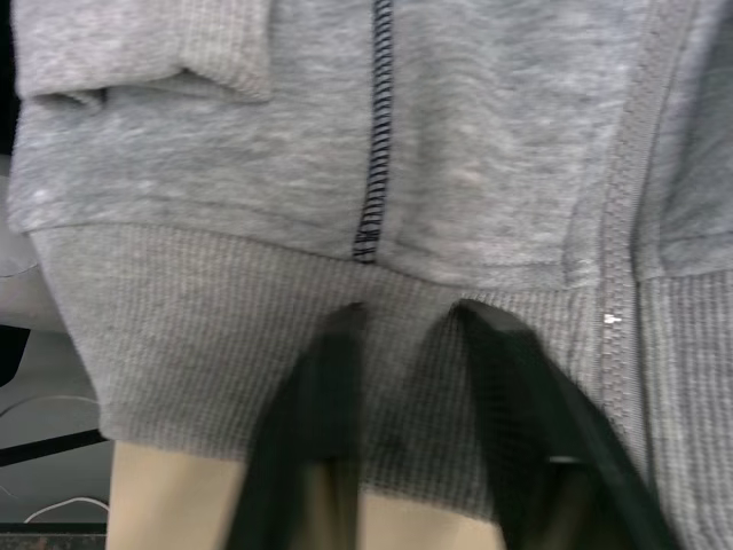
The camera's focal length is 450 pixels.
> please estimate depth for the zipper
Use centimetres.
9.5 cm
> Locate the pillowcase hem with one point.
not in view
